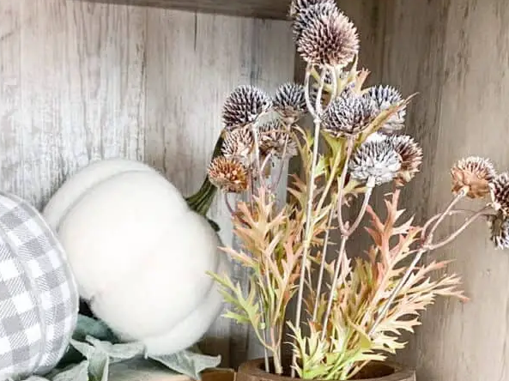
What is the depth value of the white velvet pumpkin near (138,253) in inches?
28.7

